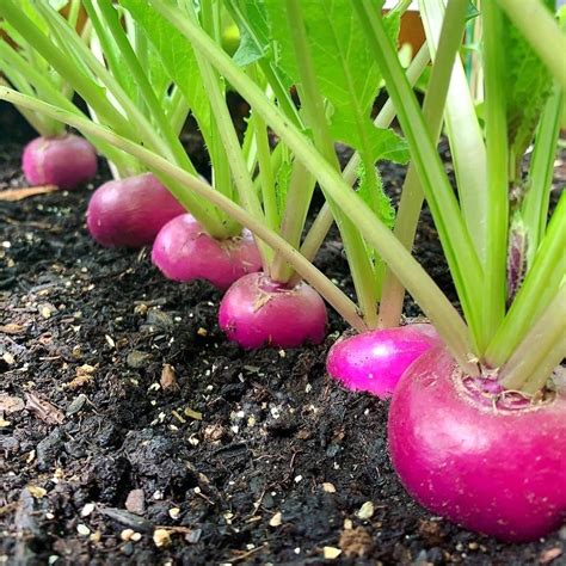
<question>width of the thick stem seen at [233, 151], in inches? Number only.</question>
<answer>0.3</answer>
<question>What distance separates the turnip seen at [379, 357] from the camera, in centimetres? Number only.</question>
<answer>49.3</answer>
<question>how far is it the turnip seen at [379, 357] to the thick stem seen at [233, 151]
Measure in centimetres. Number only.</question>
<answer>11.9</answer>
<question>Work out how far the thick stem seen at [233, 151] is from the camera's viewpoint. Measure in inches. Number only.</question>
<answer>21.2</answer>
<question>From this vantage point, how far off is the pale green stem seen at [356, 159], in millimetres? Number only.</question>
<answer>528</answer>
